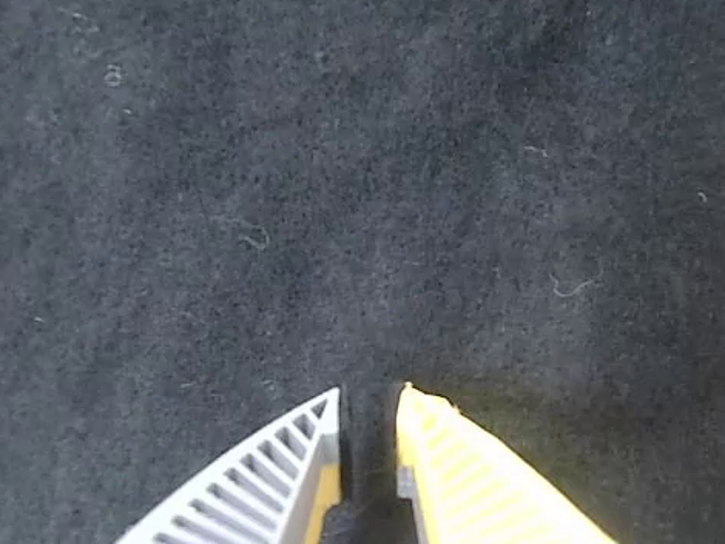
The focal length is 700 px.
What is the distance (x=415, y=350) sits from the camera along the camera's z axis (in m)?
0.141

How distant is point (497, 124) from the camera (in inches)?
5.77

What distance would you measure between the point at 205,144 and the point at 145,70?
21 millimetres

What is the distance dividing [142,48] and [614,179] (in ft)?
0.341

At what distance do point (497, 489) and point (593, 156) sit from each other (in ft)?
0.252

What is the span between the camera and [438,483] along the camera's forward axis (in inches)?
3.98

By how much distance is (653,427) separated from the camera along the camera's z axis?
0.442 ft

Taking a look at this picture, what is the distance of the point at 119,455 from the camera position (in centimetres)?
14.2

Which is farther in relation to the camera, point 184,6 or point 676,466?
point 184,6

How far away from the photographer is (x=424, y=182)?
14.6cm

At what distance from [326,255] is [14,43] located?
0.084 metres

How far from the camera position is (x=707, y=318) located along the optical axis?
0.137 meters

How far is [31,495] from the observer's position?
0.142 meters

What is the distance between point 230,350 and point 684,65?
4.35 inches

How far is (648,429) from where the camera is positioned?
13.5cm

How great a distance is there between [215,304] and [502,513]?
7.6cm

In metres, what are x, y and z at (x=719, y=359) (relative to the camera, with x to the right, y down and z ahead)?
(0.070, 0.017, 0.136)

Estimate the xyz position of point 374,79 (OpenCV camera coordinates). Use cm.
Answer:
(0.2, -4.1, 15.0)

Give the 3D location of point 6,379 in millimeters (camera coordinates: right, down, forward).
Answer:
(-73, 22, 146)
